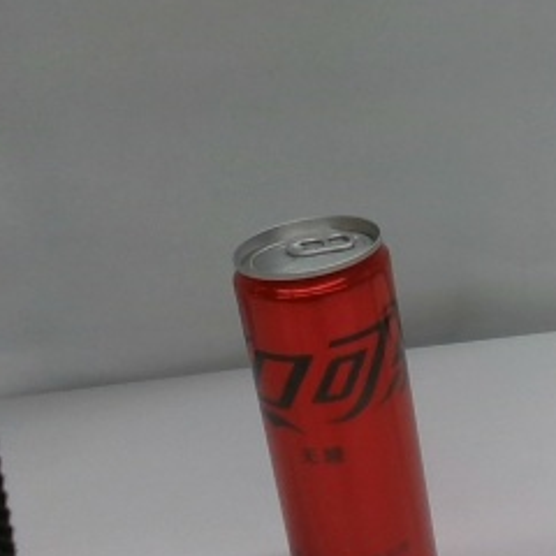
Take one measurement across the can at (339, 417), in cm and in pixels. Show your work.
Actual size ≈ 5.4 cm
Endpoints: (265, 430), (414, 405)
Apparent size = √((414 − 265)² + (430 − 405)²) = 151 px
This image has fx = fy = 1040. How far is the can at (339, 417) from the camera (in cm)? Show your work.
Depth = focal length × actual size ÷ apparent size = 1040 × 5.4 ÷ 151 = 37.2 cm
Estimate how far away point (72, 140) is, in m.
0.582
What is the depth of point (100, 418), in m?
0.581
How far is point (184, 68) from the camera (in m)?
0.572
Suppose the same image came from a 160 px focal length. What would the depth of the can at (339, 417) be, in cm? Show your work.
Depth = focal length × actual size ÷ apparent size = 160 × 5.4 ÷ 151 = 5.7 cm
